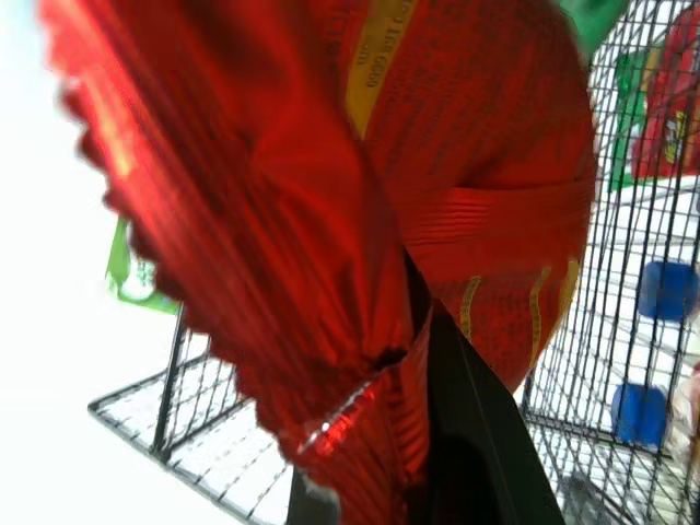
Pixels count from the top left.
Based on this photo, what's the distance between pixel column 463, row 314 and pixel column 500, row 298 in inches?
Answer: about 0.5 inches
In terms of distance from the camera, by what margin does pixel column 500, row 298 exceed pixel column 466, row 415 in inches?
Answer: about 2.6 inches
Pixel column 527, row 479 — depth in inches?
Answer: about 2.4 inches
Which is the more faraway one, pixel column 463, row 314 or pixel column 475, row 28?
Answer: pixel column 463, row 314
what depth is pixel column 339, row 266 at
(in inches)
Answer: about 2.5 inches
